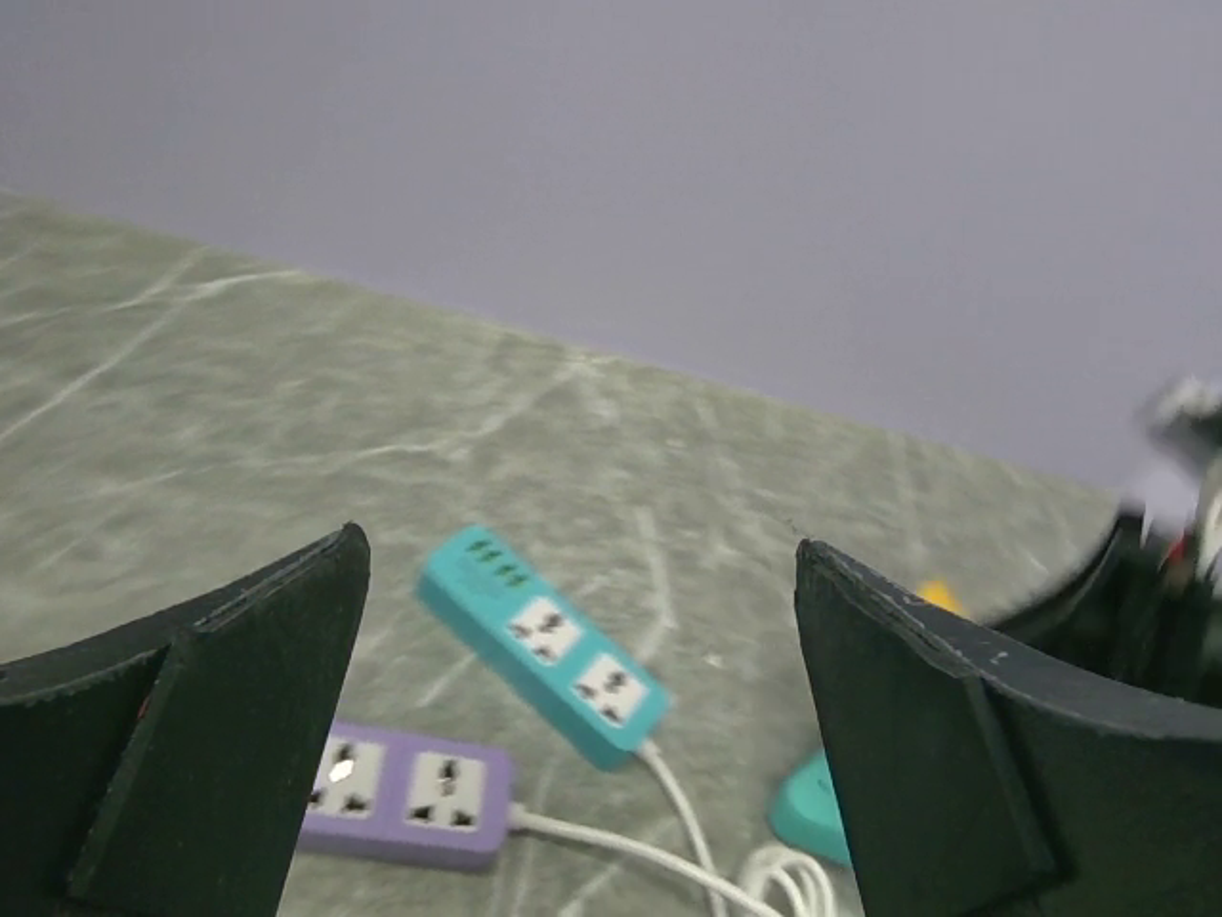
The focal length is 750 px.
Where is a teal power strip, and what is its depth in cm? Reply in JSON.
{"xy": [503, 610], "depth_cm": 42.6}
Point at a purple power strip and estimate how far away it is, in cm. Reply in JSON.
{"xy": [401, 797], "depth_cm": 34.2}
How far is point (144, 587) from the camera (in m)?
0.385
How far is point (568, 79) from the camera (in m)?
0.496
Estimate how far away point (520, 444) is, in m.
0.557
